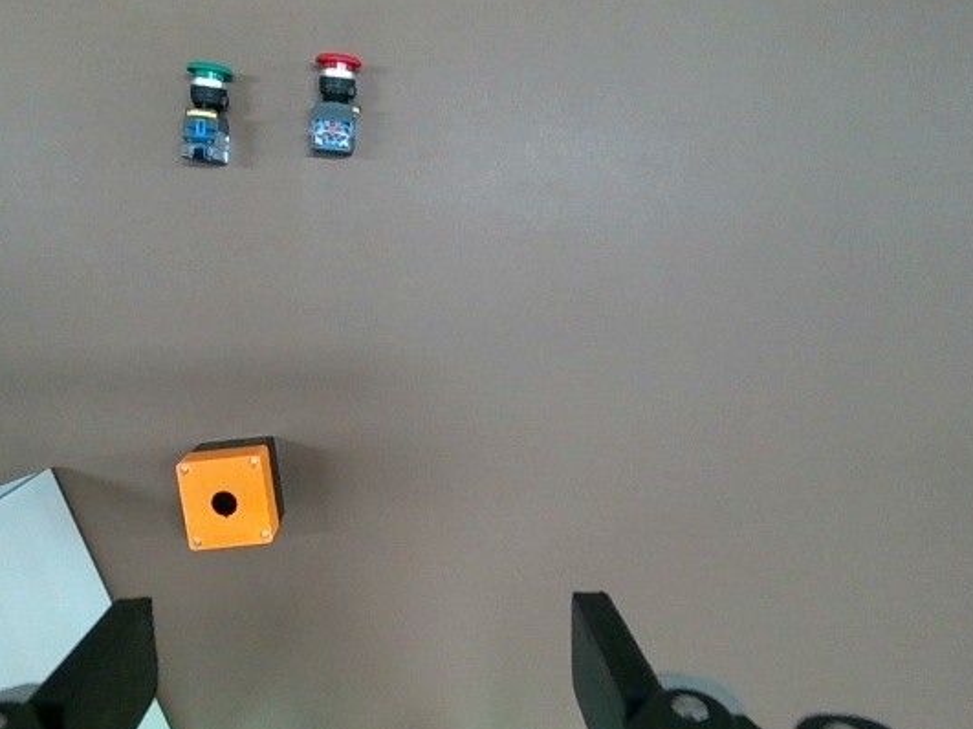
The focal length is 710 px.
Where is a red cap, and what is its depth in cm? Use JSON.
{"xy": [330, 61], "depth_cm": 57.9}
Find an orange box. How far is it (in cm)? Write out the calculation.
Location: (229, 478)
Edges: (224, 442), (236, 544)
Size in the image = sqrt((236 - 224)^2 + (544 - 442)^2) = 103 px
Actual size ≈ 8.8 cm
Depth = focal length * actual size / size in the image = 710 * 8.8 / 103 = 60.7 cm
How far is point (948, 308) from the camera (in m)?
0.629
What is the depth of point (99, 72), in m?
0.604
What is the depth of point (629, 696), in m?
0.112
